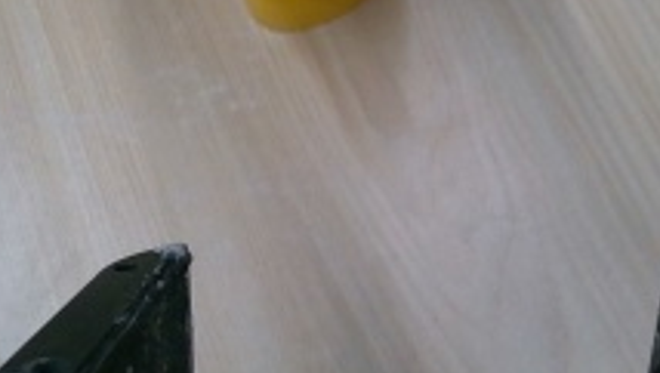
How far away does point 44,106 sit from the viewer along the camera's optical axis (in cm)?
21.1

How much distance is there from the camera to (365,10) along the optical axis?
8.83 inches

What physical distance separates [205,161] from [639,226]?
0.14 m

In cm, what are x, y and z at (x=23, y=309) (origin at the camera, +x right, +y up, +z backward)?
(-8.6, -3.5, -19.0)

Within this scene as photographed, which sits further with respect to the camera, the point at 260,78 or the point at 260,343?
the point at 260,78

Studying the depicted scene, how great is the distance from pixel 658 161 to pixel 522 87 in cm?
4.9

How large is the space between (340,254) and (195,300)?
44 mm

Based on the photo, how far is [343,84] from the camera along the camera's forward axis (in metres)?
0.21

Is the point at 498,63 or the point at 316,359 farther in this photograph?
the point at 498,63

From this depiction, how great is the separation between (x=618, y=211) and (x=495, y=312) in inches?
2.04

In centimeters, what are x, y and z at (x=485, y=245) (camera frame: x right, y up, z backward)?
(4.7, -1.8, -20.0)

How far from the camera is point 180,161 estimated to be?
0.674 feet

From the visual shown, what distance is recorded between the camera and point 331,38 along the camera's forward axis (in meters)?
0.22

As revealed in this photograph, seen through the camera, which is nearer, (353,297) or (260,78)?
(353,297)

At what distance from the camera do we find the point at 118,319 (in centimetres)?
7.6

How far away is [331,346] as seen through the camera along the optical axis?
0.621ft

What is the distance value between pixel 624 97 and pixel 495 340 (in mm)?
92

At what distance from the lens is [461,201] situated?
20.4cm

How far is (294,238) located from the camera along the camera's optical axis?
7.83 inches

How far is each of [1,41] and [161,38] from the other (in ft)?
0.16

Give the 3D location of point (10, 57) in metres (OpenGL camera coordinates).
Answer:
(-0.099, 0.040, -0.216)
